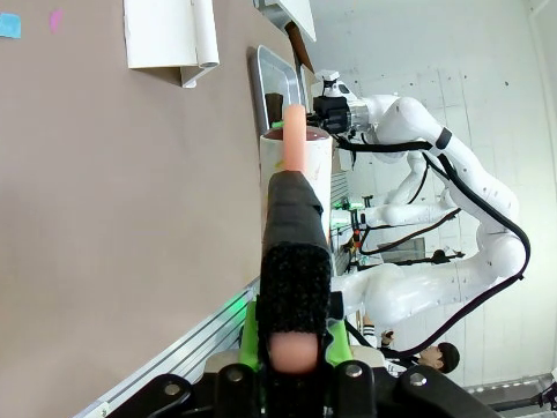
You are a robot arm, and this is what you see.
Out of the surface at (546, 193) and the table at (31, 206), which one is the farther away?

the surface at (546, 193)

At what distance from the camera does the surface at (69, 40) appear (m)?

about 0.374 metres

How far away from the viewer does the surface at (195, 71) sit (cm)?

about 54.5 centimetres

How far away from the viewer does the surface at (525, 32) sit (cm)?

about 311.0 centimetres

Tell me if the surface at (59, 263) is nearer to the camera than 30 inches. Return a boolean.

true

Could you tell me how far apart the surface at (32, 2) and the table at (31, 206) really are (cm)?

about 19.9 centimetres

